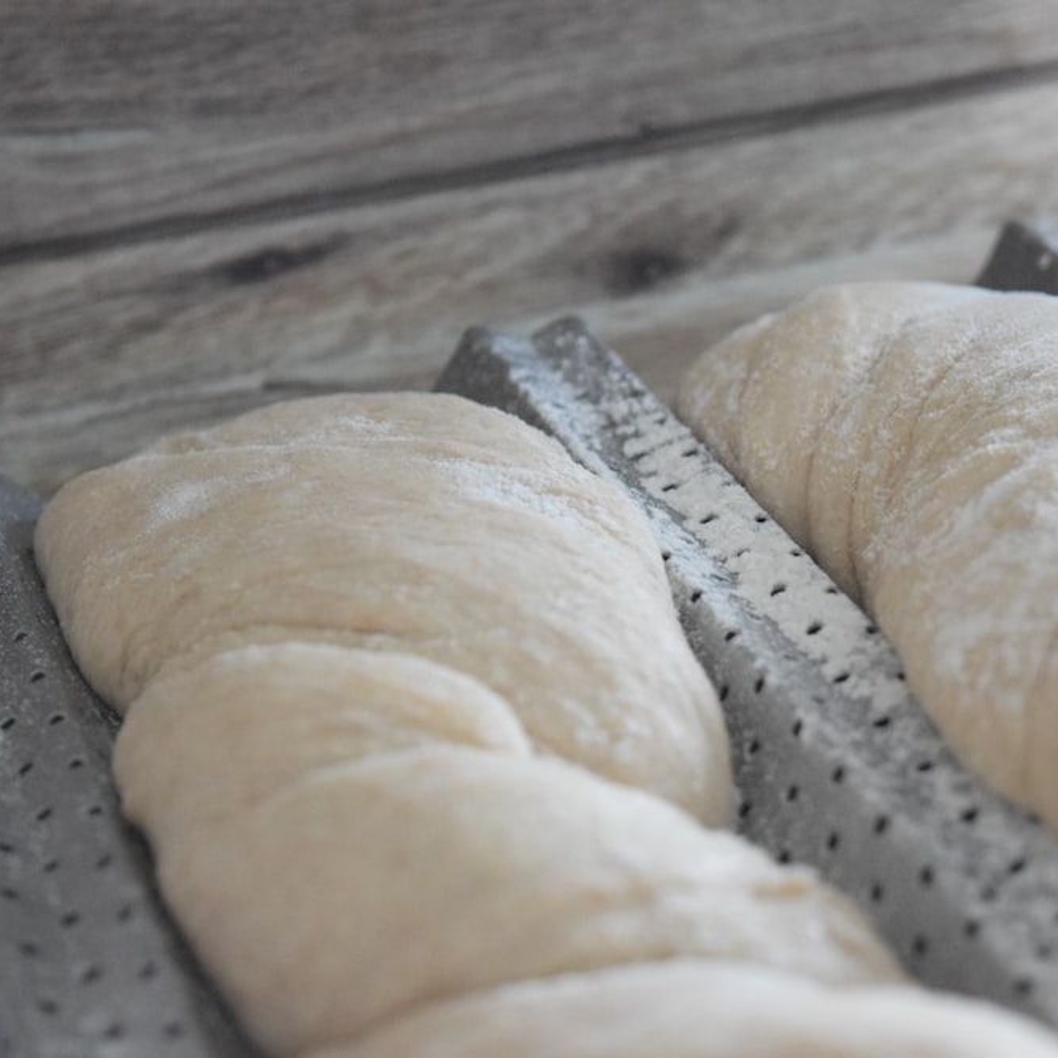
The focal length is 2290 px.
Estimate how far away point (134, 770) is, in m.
0.259
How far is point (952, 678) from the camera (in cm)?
25.9
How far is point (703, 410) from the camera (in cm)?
33.0
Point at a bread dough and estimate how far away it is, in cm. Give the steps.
Location: (394, 575)
Endpoints: (61, 489), (698, 665)
Size in the image = sqrt((698 - 61)**2 + (665 - 489)**2) = 661 px
Real size ~ 8.0 cm
Distance from the camera = focal length * real size / size in the image = 2290 * 8.0 / 661 = 27.7 cm
